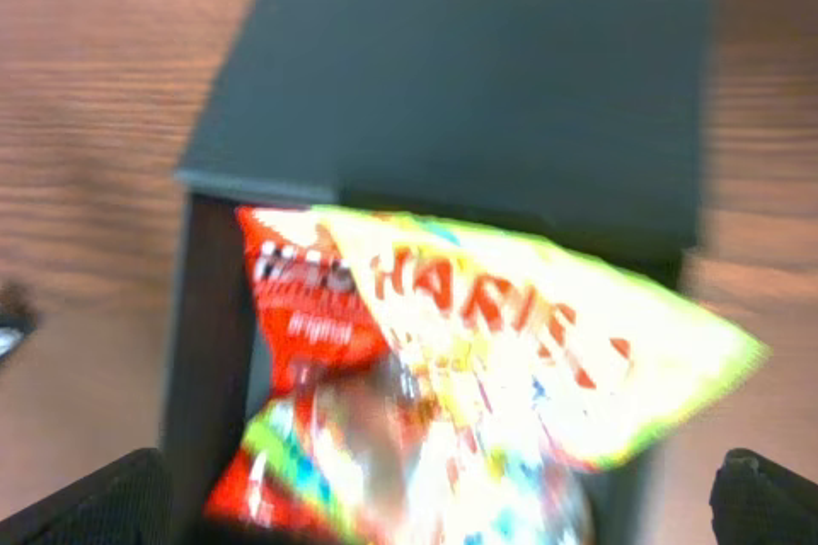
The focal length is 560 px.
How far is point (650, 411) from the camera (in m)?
0.17
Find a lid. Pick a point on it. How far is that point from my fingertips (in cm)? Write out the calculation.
Where the fingertips would meet: at (440, 493), depth ≈ 9.5 cm
Lid: at (483, 104), depth ≈ 21.9 cm
Forward = object depth - fingertip depth = 21.9 - 9.5 = 12.4 cm
Right of the fingertips ≈ 1.7 cm
Down from the fingertips ≈ -10.9 cm
Straight-line distance = √(forward² + right² + down²) = √(12.4² + 1.7² + (-10.9)²) = 16.6 cm
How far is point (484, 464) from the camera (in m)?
0.20
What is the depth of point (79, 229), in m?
0.31
